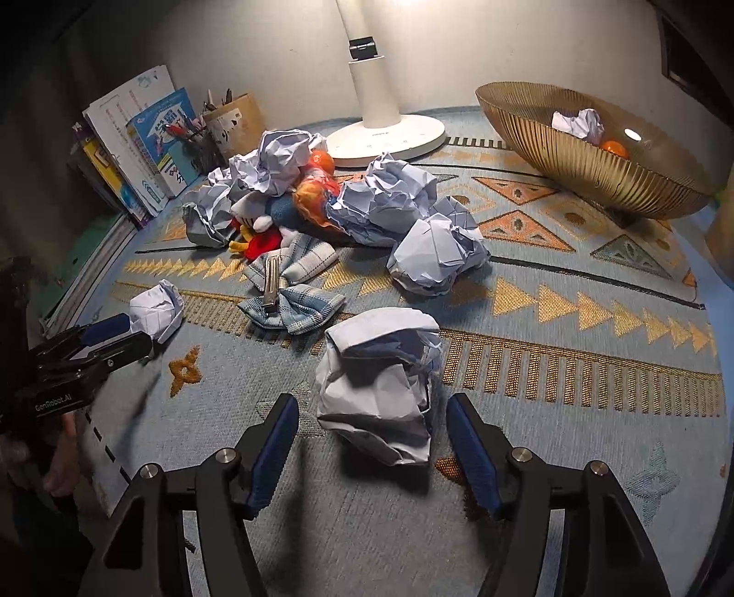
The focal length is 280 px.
**Question:** Is the point at (453, 173) more in the foreground than the point at (148, 458)? Answer yes or no.
**Answer:** no

**Question:** I'd like to know the distance between the point at (157, 159) and the point at (530, 169). Tell me briefly.
**Answer:** 608 mm or so.

**Question:** In this photo, does the point at (157, 159) lie less than 900 mm from the point the shot was taken from? Answer yes or no.
**Answer:** yes

**Question:** Next, the distance between the point at (453, 173) and the point at (489, 253). Tell me briefly.
**Answer:** Looks like 120 mm.

